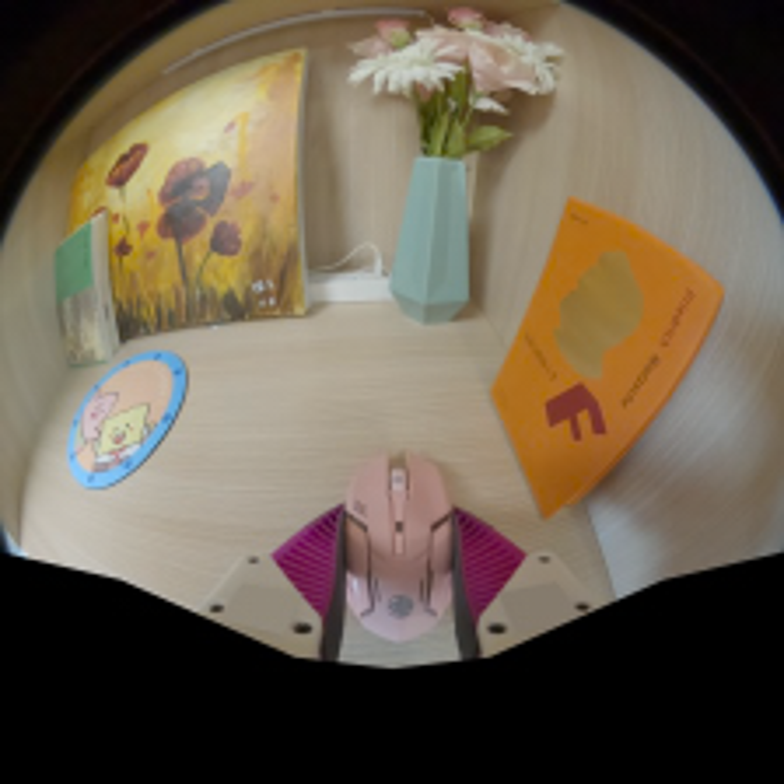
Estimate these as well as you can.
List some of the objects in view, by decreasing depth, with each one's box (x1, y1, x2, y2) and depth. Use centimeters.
- white power strip: [308, 245, 392, 301], 38.8 cm
- teal vase: [392, 158, 469, 326], 29.2 cm
- orange book: [494, 200, 724, 518], 12.6 cm

